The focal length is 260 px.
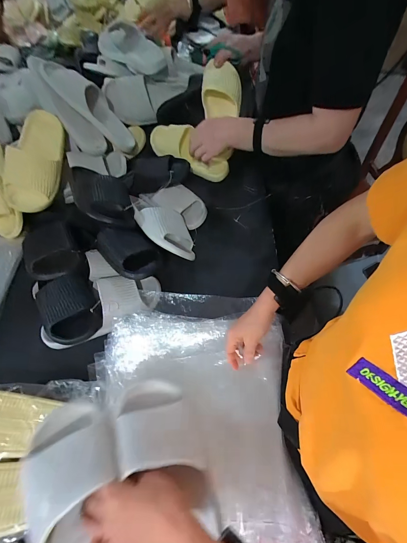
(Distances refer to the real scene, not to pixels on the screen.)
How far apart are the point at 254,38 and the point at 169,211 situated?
50.4 centimetres

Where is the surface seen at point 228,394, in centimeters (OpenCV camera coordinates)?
(4.6, 22.5, 43.3)

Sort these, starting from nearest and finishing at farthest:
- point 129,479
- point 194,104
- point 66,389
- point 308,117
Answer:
1. point 129,479
2. point 66,389
3. point 308,117
4. point 194,104

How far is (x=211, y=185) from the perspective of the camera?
83.0 cm

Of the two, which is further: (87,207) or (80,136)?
(80,136)

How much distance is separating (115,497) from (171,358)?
0.815 ft

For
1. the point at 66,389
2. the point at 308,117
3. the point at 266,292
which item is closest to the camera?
the point at 266,292

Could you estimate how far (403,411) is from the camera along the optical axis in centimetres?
12.6

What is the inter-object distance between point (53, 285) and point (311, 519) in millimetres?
638

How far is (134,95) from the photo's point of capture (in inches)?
38.29

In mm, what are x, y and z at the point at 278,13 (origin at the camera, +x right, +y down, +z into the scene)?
(141, -444, 544)

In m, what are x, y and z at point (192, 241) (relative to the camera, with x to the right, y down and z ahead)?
(-0.021, -0.062, 0.681)

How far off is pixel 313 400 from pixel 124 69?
1183mm

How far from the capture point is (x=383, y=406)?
13.5 cm

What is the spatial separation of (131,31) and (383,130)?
100.7cm

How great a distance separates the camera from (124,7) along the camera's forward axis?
6.297ft

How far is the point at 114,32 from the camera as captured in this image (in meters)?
1.134

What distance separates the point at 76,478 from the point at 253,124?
72.7 centimetres

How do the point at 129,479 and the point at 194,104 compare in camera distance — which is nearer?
the point at 129,479

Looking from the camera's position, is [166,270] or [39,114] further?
[39,114]

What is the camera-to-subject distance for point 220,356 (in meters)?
0.478

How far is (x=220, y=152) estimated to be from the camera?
0.723 meters

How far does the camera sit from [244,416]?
0.403m
